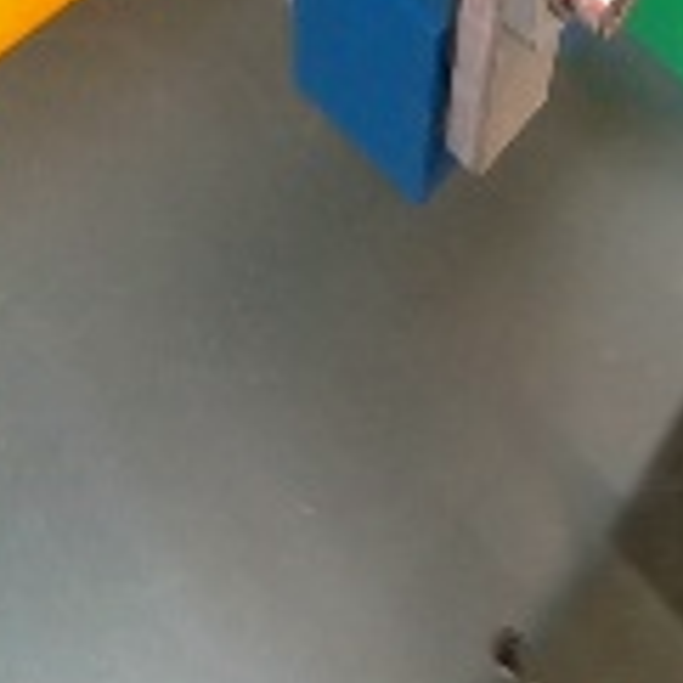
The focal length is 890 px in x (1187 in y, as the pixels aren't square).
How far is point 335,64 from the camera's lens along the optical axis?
0.495 ft

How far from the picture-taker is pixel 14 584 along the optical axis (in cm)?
18.8

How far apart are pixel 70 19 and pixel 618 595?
18.6 cm

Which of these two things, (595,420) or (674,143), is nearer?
(595,420)

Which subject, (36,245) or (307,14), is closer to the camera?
(307,14)

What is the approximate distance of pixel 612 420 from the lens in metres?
0.205

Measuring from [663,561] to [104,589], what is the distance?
0.114 m

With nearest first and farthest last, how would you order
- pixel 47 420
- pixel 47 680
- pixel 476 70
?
1. pixel 476 70
2. pixel 47 680
3. pixel 47 420

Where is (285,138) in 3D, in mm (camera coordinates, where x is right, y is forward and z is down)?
(-15, 236, -41)

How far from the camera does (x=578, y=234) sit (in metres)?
0.225

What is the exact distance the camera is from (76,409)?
20.4 centimetres

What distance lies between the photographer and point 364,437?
0.202 metres

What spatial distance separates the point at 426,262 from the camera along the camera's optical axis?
0.221 meters

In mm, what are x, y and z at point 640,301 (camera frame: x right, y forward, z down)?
(74, 217, -7)

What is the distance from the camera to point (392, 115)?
0.475 ft

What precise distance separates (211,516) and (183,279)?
0.047 m

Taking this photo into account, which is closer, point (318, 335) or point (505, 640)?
point (505, 640)

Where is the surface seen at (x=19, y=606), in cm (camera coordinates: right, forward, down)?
(-6.6, 18.7, 4.0)

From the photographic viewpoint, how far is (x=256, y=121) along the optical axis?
0.779ft

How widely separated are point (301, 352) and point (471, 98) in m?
0.090

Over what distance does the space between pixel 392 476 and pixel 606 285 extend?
0.218 ft

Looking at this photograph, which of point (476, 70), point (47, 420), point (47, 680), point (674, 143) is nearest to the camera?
point (476, 70)
